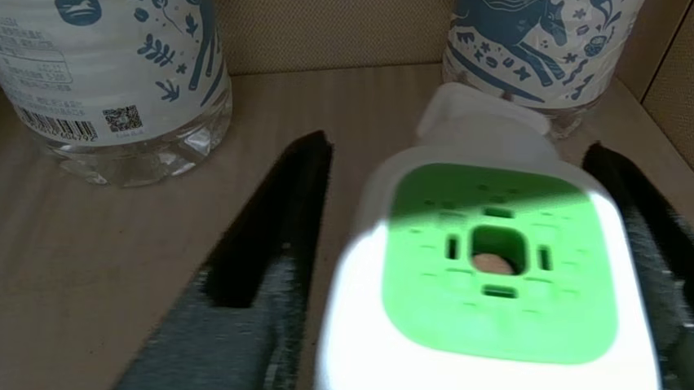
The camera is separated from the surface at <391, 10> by two hundred sixteen millimetres.
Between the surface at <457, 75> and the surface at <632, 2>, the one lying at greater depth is the surface at <457, 75>.
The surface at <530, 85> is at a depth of one hundred eighty-one millimetres.
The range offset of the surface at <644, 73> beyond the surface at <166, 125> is forty-one millimetres.
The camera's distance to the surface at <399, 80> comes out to two hundred thirty-four millimetres.
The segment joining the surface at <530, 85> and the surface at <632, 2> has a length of forty-three millimetres.
